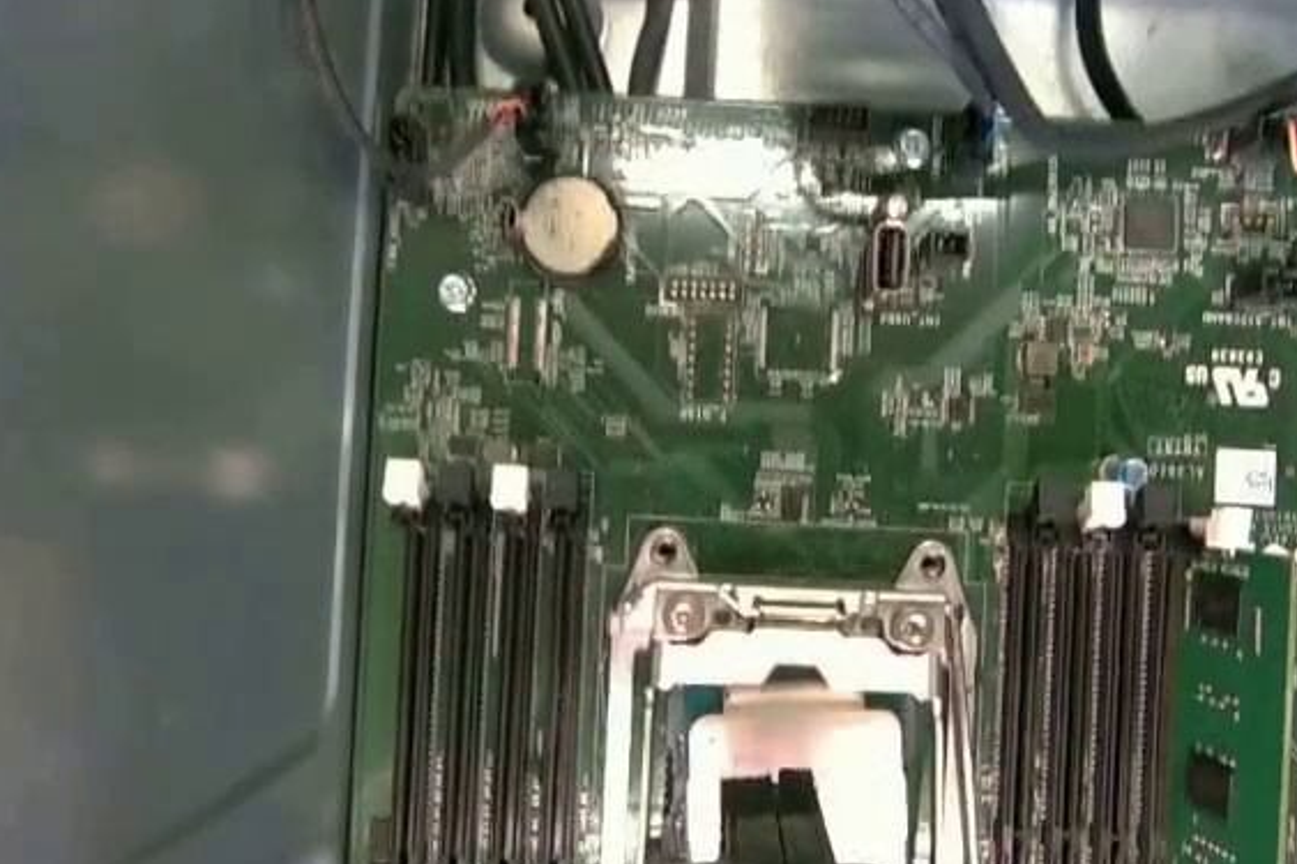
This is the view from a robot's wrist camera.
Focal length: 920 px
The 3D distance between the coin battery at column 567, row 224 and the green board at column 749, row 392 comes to 5 centimeters.
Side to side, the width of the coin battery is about 2 centimeters.
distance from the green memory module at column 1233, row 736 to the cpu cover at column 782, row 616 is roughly 9 centimeters
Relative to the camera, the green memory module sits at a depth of 17 centimeters.
